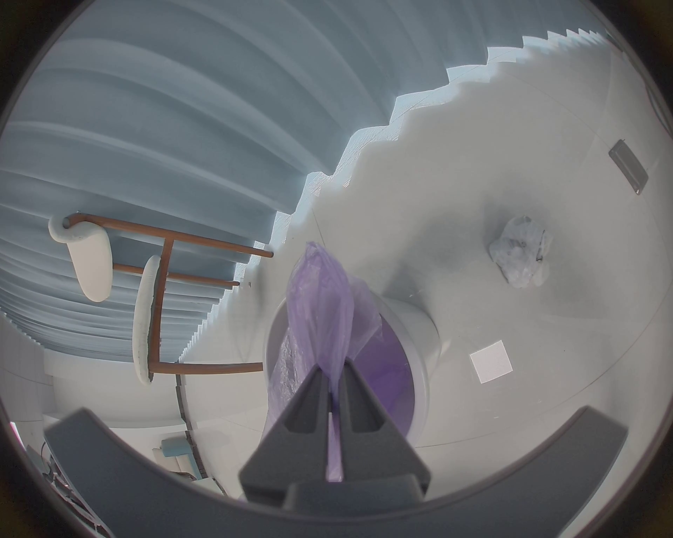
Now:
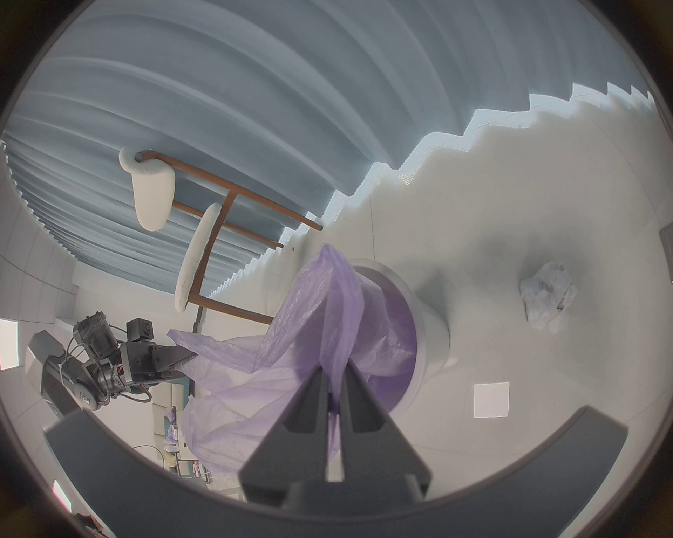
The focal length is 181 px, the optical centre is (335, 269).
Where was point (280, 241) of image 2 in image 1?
[234, 279]
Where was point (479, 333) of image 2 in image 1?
[464, 312]
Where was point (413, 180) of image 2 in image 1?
[350, 181]
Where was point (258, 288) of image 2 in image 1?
[226, 334]
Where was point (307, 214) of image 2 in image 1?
[254, 244]
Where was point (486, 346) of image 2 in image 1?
[476, 322]
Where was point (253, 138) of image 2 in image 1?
[179, 177]
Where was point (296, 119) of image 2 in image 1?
[218, 147]
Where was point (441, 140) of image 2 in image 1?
[369, 135]
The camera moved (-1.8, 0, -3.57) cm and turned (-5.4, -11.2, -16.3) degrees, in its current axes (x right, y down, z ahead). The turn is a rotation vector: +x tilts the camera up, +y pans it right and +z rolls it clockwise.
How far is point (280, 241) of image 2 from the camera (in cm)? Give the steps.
In image 1: (234, 279)
Lens distortion: too large to triangulate
Depth ≈ 100.3 cm
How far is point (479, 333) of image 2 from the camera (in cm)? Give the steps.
In image 1: (464, 312)
Lens distortion: too large to triangulate
Depth ≈ 28.1 cm
